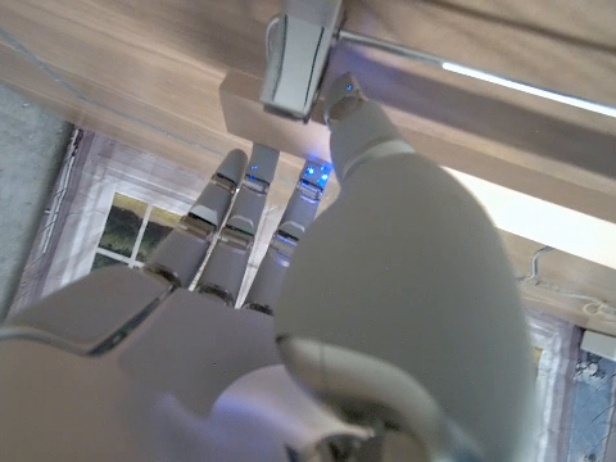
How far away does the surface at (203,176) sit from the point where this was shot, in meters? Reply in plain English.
The distance between the lens and the surface at (203,176) is 0.618 m.
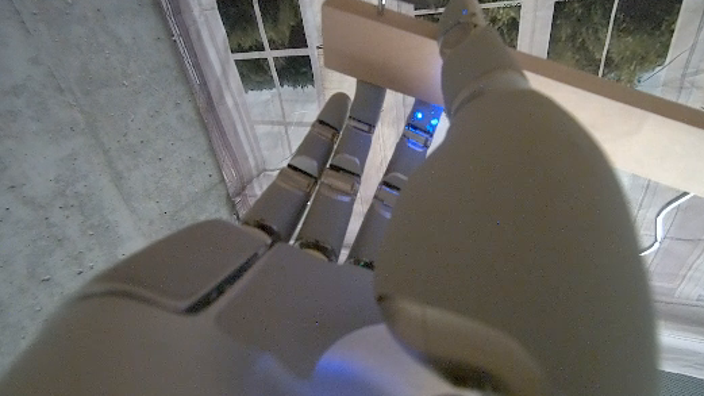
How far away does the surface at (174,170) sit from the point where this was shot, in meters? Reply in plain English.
The distance between the lens and the surface at (174,170) is 0.723 m.
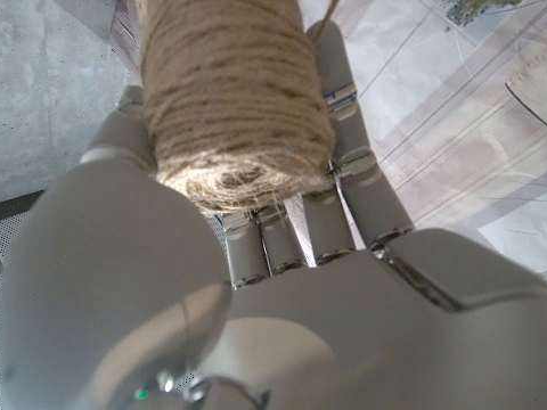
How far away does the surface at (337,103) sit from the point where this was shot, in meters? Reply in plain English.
The distance between the lens and the surface at (337,103) is 0.100 m.
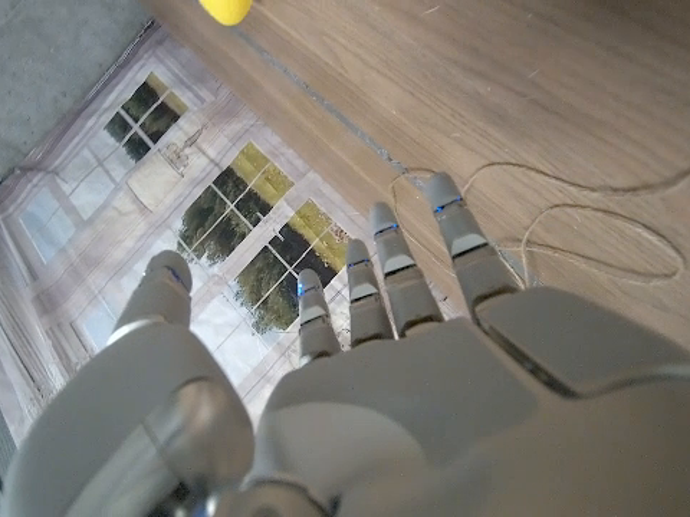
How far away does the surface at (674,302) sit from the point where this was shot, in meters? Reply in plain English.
The distance between the lens and the surface at (674,302) is 0.234 m.
